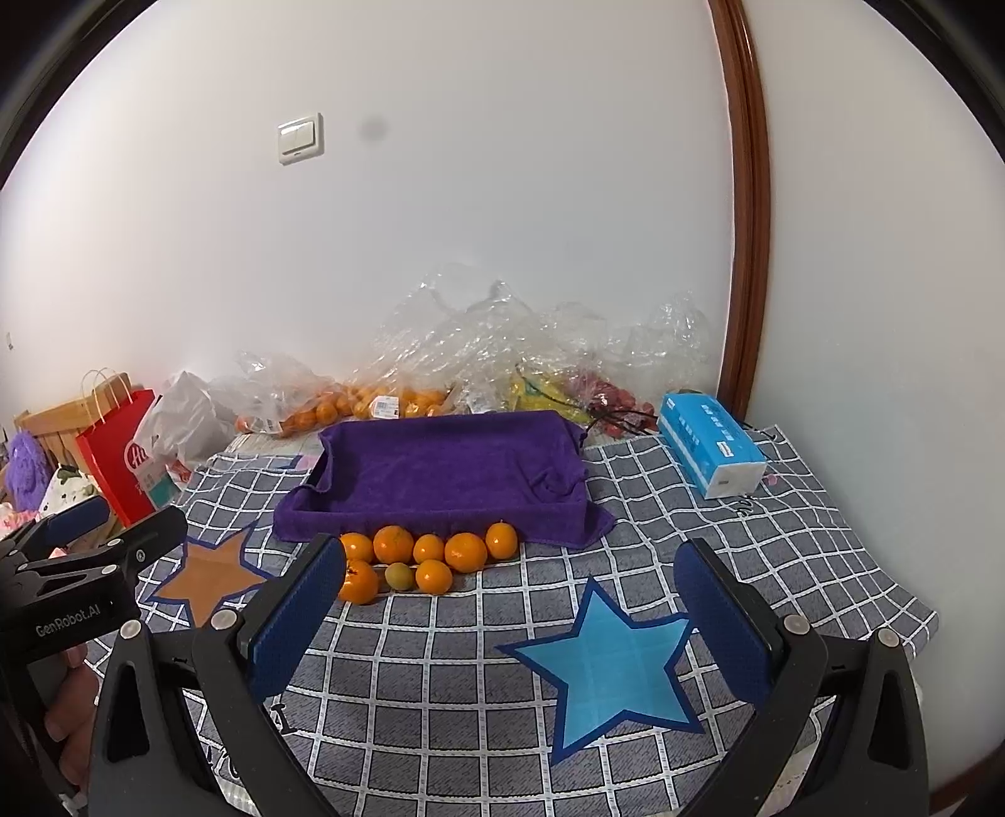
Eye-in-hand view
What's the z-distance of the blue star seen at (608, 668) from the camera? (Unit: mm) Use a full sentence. The camera is separated from the blue star seen at (608, 668) by 258 mm.
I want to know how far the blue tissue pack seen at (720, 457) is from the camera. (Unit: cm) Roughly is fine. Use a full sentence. From the lens, the blue tissue pack seen at (720, 457) is about 40 cm away.
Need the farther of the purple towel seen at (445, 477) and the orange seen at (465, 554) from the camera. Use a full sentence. Comparing the purple towel seen at (445, 477) with the orange seen at (465, 554), the object at greater depth is the purple towel.
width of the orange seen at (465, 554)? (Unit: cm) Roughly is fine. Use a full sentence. The width of the orange seen at (465, 554) is 4 cm.
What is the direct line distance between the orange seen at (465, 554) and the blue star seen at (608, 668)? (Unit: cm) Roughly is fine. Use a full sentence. A string stretched from the orange seen at (465, 554) to the blue star seen at (608, 668) would measure 17 cm.
